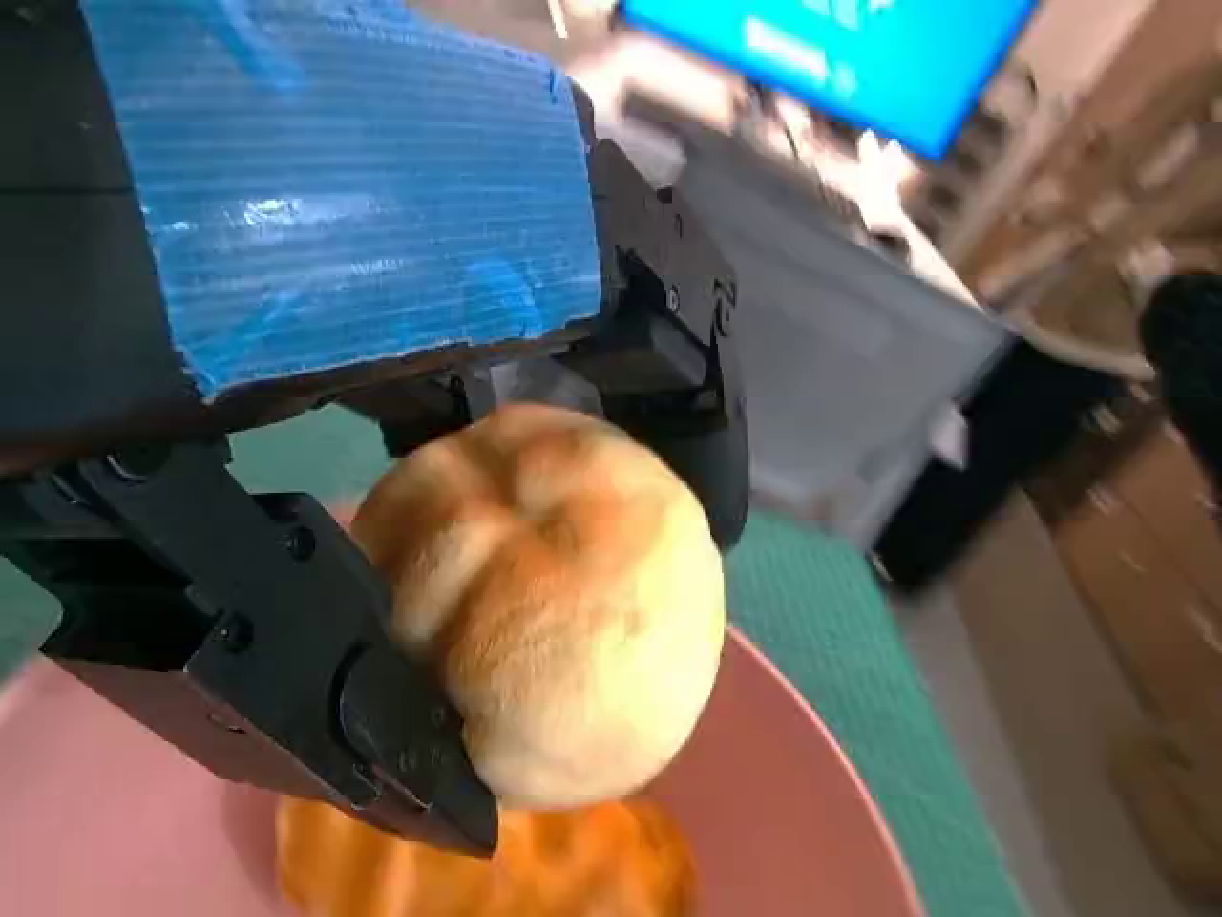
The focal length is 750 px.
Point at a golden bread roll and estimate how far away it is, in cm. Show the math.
Position in the image: (608, 858)
Opposite edges: (277, 857), (690, 857)
Apparent size = 690 − 277 = 413 px
Real size ≈ 11.7 cm
Depth = focal length × real size ÷ apparent size = 750 × 11.7 ÷ 413 = 21.2 cm
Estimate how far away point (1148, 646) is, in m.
2.036
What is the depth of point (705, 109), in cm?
129.7
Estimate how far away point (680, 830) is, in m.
0.236
